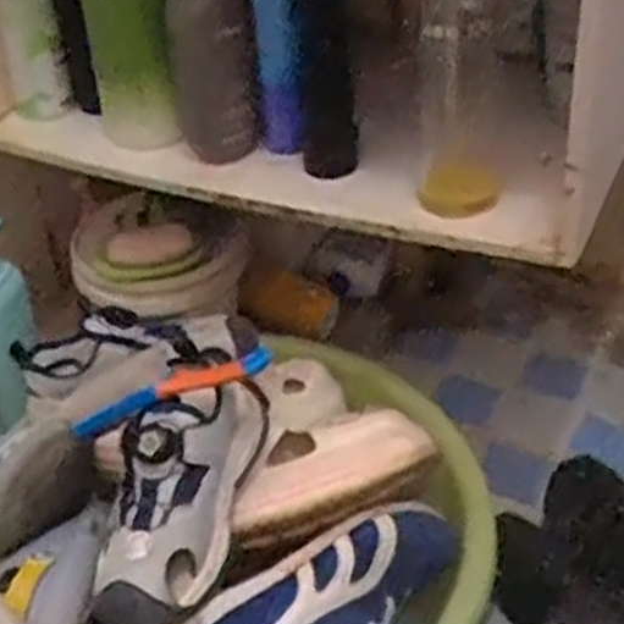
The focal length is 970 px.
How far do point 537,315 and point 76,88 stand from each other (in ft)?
1.984

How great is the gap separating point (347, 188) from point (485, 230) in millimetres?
119

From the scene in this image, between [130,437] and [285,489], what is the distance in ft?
0.399

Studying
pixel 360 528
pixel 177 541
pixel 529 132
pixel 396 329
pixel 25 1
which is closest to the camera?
pixel 177 541

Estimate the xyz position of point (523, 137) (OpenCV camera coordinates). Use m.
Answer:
(0.167, -0.138, 0.774)

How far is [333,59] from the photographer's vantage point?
2.474 ft

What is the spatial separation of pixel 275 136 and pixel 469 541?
0.373 m

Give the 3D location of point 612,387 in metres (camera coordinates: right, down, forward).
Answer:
(0.332, 0.083, 1.108)

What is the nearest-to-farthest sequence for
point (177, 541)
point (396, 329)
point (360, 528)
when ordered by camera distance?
1. point (177, 541)
2. point (360, 528)
3. point (396, 329)

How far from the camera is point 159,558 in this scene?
61.4 cm

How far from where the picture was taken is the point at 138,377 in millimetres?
657

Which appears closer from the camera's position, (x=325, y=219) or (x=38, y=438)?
(x=38, y=438)

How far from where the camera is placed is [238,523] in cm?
69.7

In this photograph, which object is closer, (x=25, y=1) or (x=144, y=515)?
(x=144, y=515)

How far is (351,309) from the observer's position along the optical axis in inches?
49.96

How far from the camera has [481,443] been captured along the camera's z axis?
1.036 metres

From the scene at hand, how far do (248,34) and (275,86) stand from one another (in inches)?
1.86

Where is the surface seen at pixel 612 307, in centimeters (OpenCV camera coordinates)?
(35.5, -0.7, 117.6)

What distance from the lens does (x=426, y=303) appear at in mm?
1218

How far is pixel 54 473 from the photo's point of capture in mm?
690

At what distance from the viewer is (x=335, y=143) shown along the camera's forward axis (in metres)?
0.800

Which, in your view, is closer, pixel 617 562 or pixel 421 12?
pixel 421 12

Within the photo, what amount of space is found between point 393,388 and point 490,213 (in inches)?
9.07
